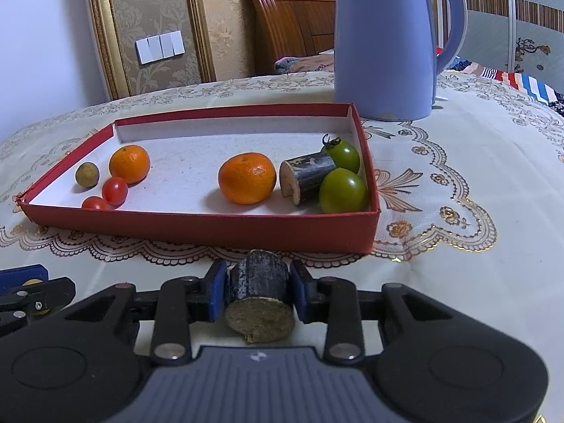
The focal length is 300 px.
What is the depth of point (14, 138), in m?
0.601
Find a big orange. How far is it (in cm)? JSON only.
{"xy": [246, 178], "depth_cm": 21.3}
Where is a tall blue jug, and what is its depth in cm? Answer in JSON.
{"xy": [389, 66], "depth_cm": 31.9}
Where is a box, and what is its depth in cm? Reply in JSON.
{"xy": [180, 204], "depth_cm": 24.4}
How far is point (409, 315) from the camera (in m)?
0.067
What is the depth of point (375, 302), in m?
0.087
